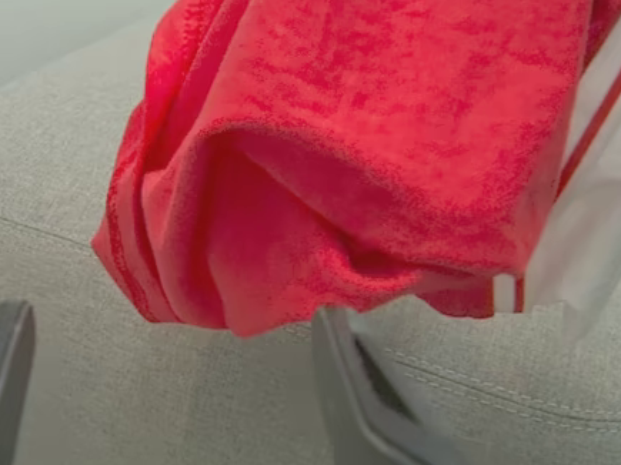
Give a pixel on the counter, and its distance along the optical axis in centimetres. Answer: Counter not visible
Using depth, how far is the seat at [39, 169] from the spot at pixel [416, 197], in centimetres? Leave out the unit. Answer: 34.5
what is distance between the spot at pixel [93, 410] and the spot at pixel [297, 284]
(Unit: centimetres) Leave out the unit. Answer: 28.9
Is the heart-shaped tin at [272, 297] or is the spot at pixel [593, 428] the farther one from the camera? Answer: Not found
